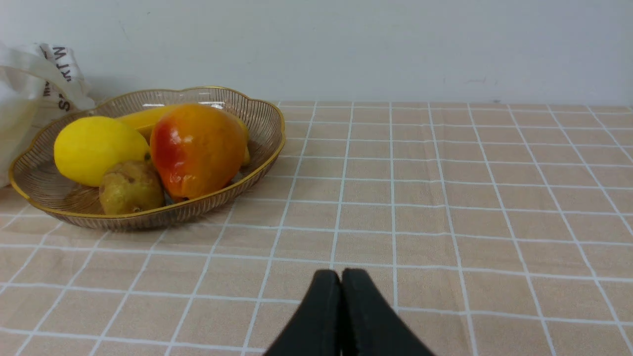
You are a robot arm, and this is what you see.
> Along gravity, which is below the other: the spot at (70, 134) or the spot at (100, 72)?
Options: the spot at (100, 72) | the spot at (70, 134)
the spot at (100, 72)
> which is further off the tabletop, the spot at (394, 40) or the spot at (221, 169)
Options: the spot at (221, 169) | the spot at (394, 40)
the spot at (394, 40)
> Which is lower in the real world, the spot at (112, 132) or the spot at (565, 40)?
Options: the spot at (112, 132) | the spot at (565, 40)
the spot at (112, 132)
